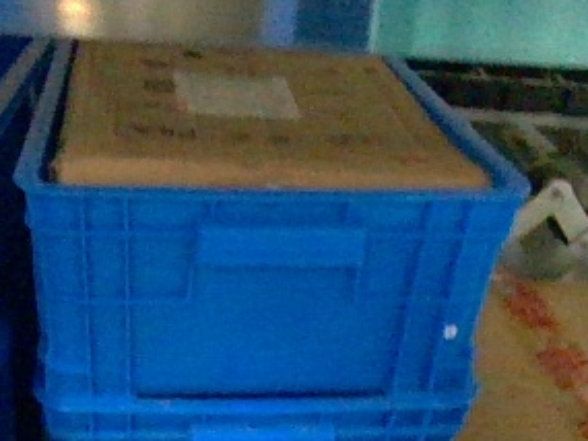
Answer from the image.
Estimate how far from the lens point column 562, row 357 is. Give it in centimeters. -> 92.6 cm
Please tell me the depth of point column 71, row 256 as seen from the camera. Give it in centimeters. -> 50.6 cm
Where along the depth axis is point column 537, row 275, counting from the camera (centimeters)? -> 110.0 cm
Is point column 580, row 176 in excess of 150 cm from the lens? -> no
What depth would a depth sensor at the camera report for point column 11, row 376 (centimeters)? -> 60.7 cm
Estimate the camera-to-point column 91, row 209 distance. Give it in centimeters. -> 49.5 cm
